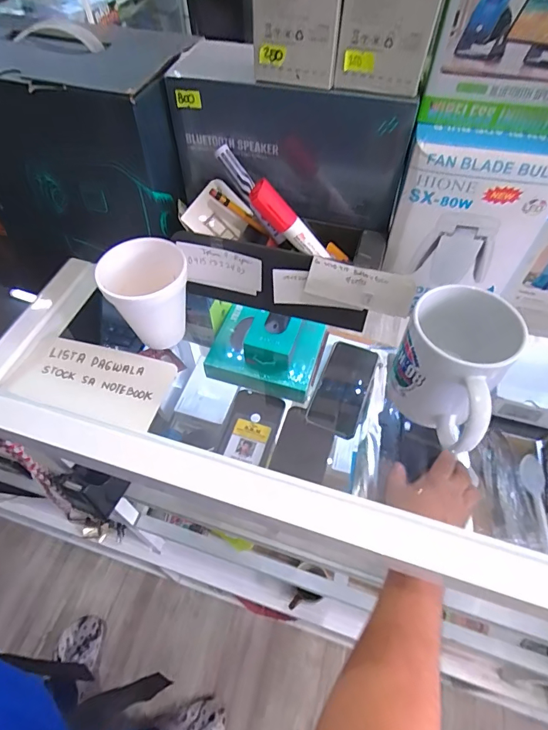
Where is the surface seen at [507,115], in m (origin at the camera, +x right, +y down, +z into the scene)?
(0.164, -0.175, 0.291)

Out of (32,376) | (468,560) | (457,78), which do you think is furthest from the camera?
(32,376)

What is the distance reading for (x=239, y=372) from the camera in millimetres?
664

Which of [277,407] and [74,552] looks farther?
[74,552]

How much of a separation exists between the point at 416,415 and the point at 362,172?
39.9cm

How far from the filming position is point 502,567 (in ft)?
1.03

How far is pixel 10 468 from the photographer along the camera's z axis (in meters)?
0.80

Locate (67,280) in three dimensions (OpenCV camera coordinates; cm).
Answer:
(-24.0, -9.9, 47.3)

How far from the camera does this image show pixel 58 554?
1.26 m

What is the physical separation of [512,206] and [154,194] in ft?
0.98

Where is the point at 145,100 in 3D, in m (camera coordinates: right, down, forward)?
(-0.103, -0.213, 0.324)

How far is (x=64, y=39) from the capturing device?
0.34 m

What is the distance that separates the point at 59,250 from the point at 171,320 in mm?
209

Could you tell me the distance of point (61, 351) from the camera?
428 mm

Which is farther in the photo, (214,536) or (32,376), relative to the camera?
(214,536)

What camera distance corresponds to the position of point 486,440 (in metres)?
0.61

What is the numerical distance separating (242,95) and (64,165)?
0.18 m

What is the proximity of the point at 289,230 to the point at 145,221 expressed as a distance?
5.95 inches

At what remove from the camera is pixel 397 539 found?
1.055 feet

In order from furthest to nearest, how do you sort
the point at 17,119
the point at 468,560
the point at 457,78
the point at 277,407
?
the point at 277,407 > the point at 17,119 > the point at 468,560 > the point at 457,78

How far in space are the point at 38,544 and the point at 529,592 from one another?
1.39m

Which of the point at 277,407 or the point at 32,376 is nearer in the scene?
the point at 32,376

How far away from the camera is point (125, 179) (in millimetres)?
364
